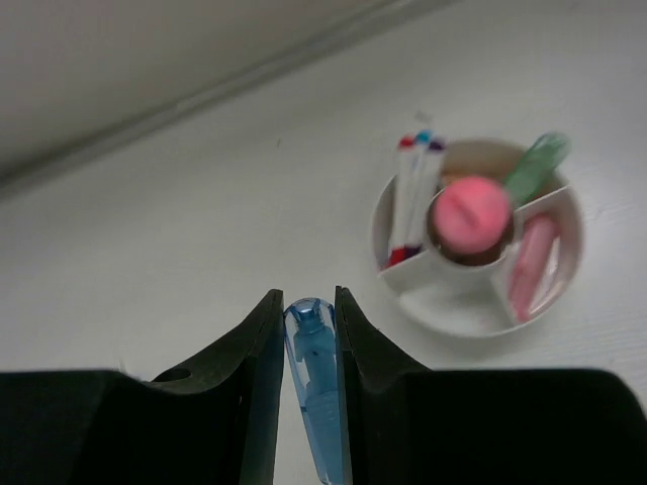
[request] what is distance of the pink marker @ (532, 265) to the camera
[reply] 10.5 in
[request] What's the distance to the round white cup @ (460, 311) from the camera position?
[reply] 14.3 in
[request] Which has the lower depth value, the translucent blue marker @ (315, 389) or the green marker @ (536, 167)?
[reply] The translucent blue marker
